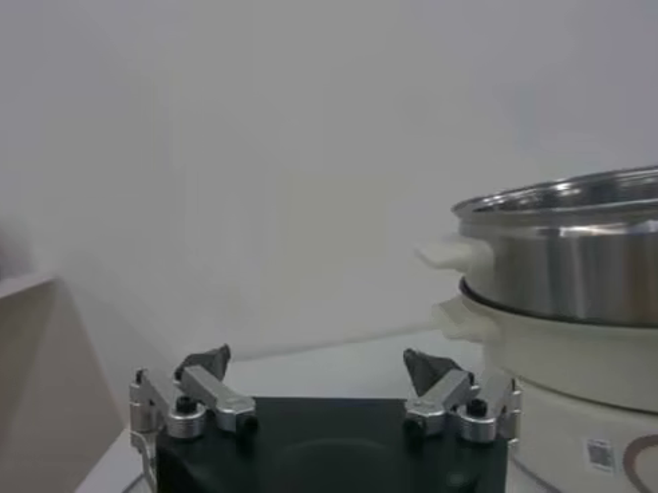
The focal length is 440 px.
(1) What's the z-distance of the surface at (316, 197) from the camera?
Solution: About 27.7 inches
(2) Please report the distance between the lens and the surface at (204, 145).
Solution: About 27.0 inches
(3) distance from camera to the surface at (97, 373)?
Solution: About 29.7 inches
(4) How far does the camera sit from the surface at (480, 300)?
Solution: About 14.6 inches
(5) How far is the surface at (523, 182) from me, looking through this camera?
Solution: About 27.7 inches
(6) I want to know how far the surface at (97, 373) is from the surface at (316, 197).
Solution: About 19.6 inches
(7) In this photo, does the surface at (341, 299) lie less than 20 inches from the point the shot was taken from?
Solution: No
